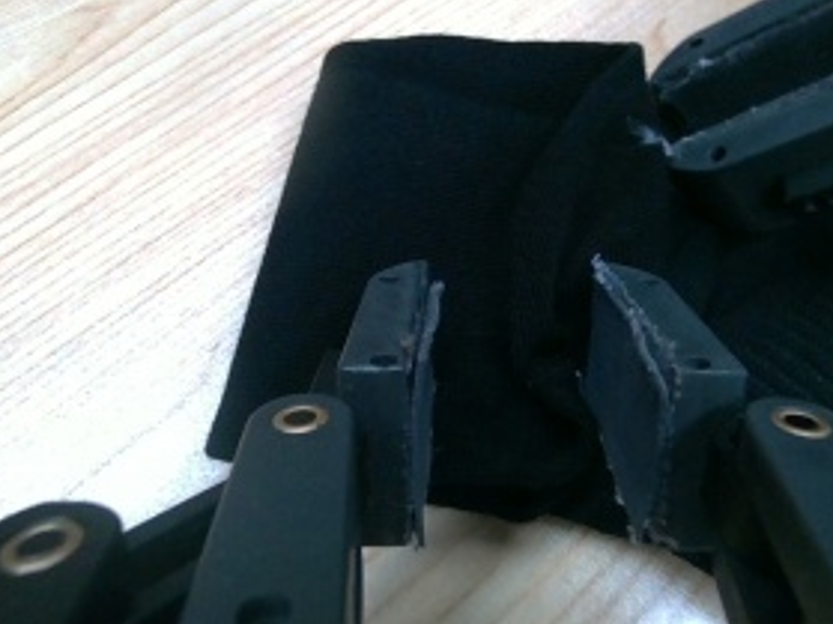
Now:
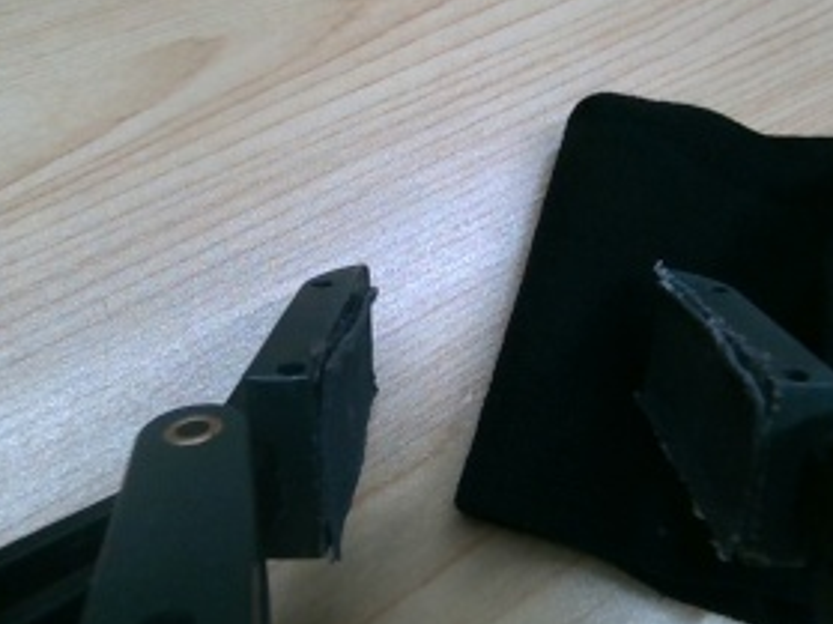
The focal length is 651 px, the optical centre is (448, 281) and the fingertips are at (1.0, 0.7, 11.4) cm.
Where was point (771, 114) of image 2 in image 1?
[526, 26]
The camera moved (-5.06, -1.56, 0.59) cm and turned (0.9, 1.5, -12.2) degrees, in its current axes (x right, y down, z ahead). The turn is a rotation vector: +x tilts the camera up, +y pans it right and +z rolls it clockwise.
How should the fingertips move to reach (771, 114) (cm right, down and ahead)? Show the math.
In image 1: (526, 26)
Lens distortion: small
Corrected for the turn = (526, 26) rotated by (-0.9, -1.5, 12.2) degrees = (559, 59)
Parallax in x = 559 − 771 = -212 px
Pixels from centre = 559 − 448 = 111 px
Depth = (focal length × move right − pixels from centre × move ahead) / parallax = (651 × (-5.06) − 111 × 0.59) / (-212) = (-3294.06 − 65.49) / (-212) = -3359.55 / (-212) = 15.8 cm
Right of the camera = (x − centre x) × depth / focal length = (771 − 448) × 15.8 / 651 = 7.8 cm
Down from the camera = (y − centre y) × depth / focal length = (114 − 281) × 15.8 / 651 = -4.1 cm
Offset = (right, down, depth) − fingertips = (7.8, -4.1, 15.8) − (1.0, 0.7, 11.4) = (6.8, -4.8, 4.4) cm
Between the fingers? no
